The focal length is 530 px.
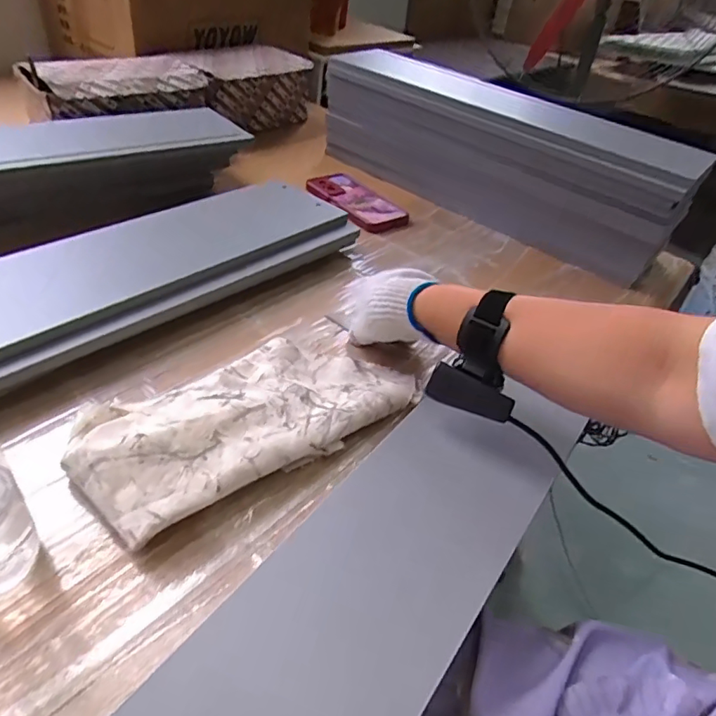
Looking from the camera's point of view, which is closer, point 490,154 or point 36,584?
point 36,584

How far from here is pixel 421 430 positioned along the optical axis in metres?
0.461

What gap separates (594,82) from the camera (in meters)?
2.264

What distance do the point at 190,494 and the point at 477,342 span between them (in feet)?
0.792

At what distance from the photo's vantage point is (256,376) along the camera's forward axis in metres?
0.475

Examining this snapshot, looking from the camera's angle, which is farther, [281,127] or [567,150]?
[281,127]

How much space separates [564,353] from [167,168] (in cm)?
61.1

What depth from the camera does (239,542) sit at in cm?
37.2

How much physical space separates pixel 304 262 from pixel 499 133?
1.156 ft

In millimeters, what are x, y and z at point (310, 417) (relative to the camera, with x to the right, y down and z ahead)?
(-39, 49, 441)

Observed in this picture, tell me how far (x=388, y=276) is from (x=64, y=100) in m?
0.580

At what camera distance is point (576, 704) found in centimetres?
36.8

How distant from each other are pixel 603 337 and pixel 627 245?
44.1 centimetres

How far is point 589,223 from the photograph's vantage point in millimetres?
727

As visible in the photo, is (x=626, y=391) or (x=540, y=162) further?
(x=540, y=162)

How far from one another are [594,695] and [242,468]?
29.6 centimetres

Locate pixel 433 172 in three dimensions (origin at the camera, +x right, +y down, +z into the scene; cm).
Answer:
(12.5, -30.8, 88.8)

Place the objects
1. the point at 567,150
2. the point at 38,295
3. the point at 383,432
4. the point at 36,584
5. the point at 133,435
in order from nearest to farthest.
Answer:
the point at 36,584 → the point at 133,435 → the point at 383,432 → the point at 38,295 → the point at 567,150

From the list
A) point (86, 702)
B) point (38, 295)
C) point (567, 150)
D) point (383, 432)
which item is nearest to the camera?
point (86, 702)

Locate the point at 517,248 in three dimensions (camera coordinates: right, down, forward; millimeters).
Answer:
(245, -168, 819)

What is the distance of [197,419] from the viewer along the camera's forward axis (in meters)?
0.400

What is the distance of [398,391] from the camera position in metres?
0.493

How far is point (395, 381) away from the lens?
20.13 inches
